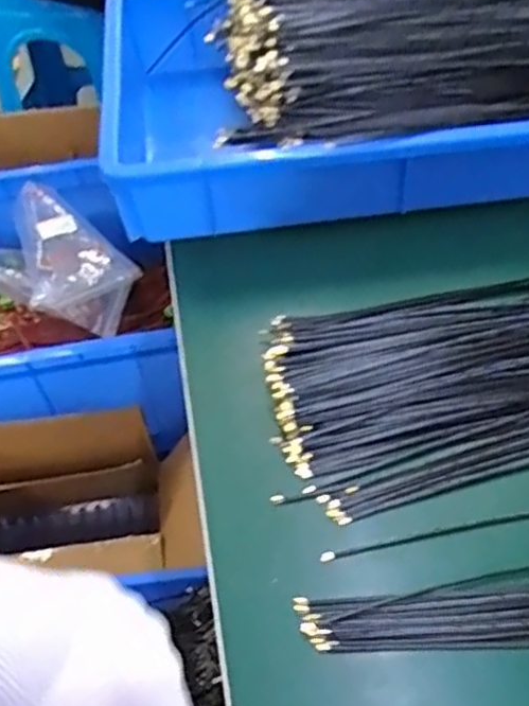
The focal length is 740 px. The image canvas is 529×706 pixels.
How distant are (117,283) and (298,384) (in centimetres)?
73.4

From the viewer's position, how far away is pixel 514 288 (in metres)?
0.539

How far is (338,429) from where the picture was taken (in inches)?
17.94

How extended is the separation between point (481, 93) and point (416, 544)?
1.158ft

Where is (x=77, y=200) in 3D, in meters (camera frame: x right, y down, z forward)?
(-0.296, -0.242, 1.239)

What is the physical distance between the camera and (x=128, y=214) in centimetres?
56.7

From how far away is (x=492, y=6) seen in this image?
0.595m

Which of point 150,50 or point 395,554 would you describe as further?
point 150,50

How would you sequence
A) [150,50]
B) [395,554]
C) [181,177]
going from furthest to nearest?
[150,50] > [181,177] > [395,554]

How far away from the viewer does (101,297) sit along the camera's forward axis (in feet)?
3.815

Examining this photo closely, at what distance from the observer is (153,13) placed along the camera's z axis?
72.0 centimetres

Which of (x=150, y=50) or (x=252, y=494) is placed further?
(x=150, y=50)

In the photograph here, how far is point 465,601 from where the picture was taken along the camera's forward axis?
378 mm

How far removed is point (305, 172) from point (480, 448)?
0.239m

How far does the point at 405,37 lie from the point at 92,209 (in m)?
0.785

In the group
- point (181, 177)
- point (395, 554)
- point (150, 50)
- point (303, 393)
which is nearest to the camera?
point (395, 554)

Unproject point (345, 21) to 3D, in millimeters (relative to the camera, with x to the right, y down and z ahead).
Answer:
(64, -259, 597)

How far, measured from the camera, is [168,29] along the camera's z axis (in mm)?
730

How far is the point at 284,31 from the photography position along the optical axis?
1.927ft

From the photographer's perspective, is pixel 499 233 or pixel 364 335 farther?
pixel 499 233

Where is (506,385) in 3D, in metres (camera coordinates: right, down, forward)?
(0.153, 0.020, 0.461)

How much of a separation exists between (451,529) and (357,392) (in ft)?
0.340

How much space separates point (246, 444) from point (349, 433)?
6.4 cm
